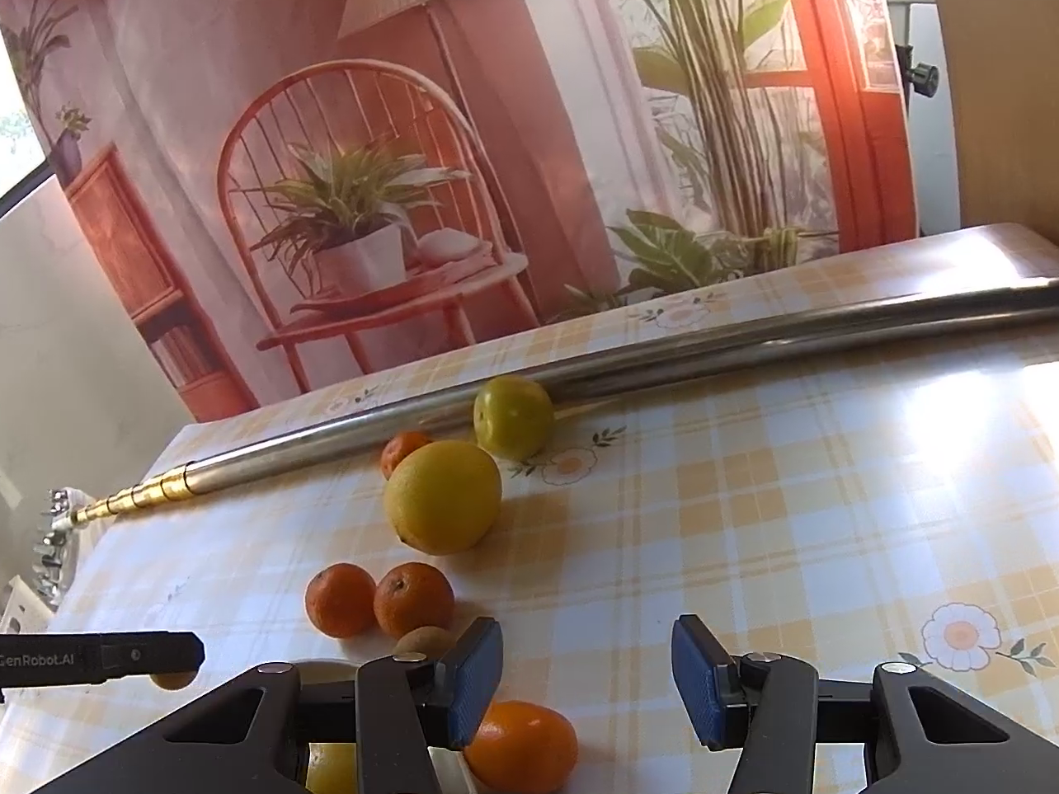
Horizontal centring requires the orange at (x=336, y=599) to move toward the right.
The displacement taking the yellow fruit at (x=442, y=498) to the orange at (x=336, y=599), expressed in the camera's left/right, up/down and forward/back, is 5.2 cm left, 4.8 cm down and 0.9 cm back.
